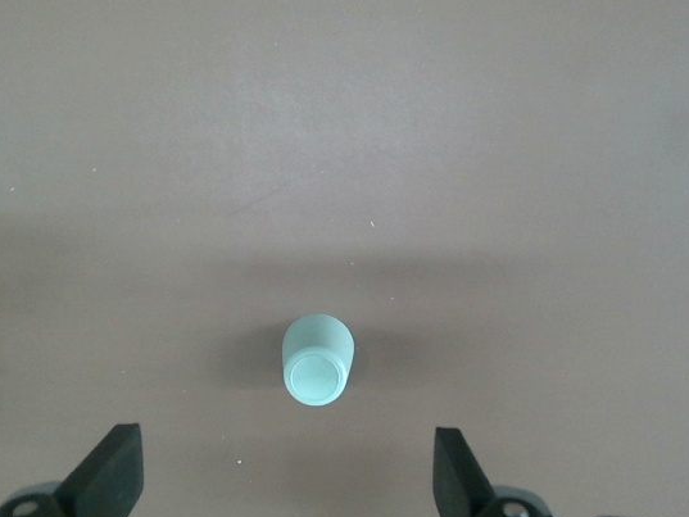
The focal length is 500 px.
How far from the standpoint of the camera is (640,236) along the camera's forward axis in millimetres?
515

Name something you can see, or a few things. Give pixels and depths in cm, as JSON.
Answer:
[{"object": "mint cup", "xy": [320, 362], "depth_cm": 43.3}]

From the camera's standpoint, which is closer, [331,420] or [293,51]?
[293,51]

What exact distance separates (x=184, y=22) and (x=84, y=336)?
33.9cm

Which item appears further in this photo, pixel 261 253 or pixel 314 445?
pixel 314 445

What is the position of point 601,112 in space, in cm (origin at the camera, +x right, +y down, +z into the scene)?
(25.3, -14.4, 49.5)

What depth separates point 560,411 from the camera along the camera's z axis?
1.779ft

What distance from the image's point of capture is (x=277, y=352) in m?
0.525

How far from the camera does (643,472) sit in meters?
0.555

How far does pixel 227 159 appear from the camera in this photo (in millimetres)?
494

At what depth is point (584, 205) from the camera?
0.509 m

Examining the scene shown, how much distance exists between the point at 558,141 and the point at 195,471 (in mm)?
520

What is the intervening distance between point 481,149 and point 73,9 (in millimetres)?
423

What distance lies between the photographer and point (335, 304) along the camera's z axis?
0.519 meters

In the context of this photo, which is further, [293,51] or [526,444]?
[526,444]

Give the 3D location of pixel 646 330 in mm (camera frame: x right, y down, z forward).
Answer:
(317, 76, 530)

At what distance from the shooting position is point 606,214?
511 millimetres

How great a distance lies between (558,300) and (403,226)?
181 mm
